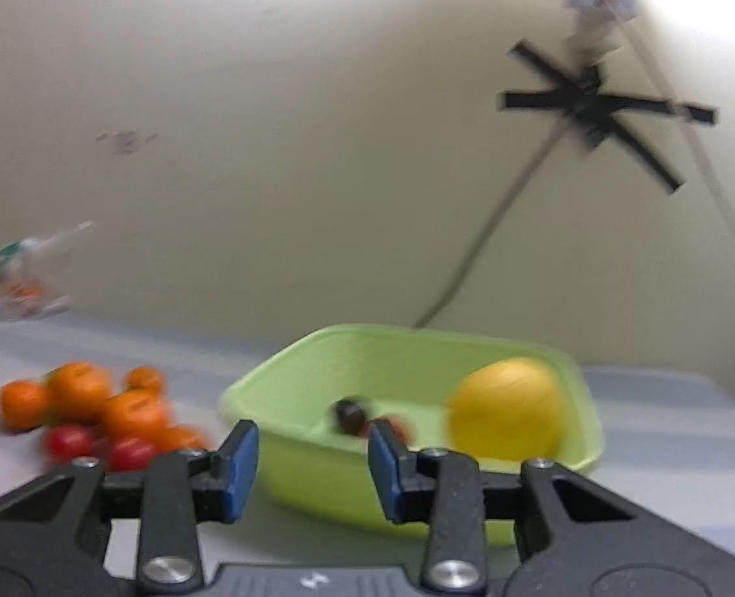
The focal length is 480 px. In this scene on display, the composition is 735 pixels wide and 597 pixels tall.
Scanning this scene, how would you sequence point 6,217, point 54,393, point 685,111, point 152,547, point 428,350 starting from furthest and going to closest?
1. point 6,217
2. point 685,111
3. point 428,350
4. point 54,393
5. point 152,547

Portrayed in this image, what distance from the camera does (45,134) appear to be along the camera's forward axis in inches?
19.96

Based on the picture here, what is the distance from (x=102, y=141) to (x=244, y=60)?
202mm

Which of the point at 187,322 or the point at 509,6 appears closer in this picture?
the point at 509,6

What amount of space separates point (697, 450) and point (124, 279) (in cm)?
60.1

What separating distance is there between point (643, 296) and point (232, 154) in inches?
17.21

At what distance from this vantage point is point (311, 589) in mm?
53

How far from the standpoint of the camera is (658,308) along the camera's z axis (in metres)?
0.424

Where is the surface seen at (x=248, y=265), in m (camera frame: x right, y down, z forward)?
(-0.123, -0.035, 0.495)

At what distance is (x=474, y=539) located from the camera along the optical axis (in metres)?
0.065

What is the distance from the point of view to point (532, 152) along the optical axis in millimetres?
417

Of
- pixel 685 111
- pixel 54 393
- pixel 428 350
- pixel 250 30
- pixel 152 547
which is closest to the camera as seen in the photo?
pixel 152 547

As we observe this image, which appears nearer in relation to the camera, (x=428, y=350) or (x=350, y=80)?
(x=428, y=350)

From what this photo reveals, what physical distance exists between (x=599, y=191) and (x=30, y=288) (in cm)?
66.3

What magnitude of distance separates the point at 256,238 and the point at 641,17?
460 mm

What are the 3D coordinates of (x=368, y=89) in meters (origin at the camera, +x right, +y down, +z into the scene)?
(0.004, -0.198, 0.431)

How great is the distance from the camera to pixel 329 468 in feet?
0.624

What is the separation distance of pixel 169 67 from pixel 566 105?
16.07 inches

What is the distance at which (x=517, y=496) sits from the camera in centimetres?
8.7

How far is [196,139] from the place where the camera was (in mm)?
474

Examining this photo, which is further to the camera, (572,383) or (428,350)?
(428,350)

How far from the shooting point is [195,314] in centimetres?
51.9

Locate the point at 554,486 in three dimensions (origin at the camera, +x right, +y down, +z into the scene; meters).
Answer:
(0.036, 0.035, 0.083)
